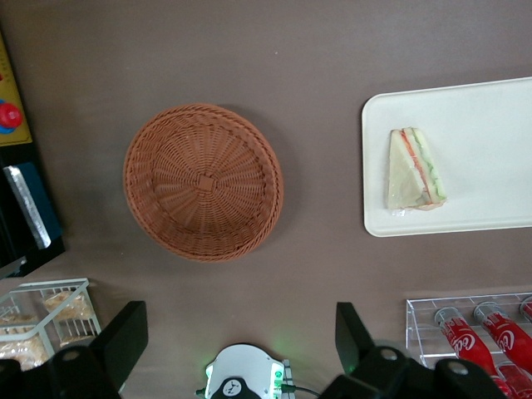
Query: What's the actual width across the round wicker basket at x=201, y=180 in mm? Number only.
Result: 290
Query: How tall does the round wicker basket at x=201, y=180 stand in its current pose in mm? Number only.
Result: 59
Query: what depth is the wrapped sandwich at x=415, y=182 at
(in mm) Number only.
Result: 564
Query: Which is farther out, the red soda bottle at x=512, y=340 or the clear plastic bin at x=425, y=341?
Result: clear plastic bin
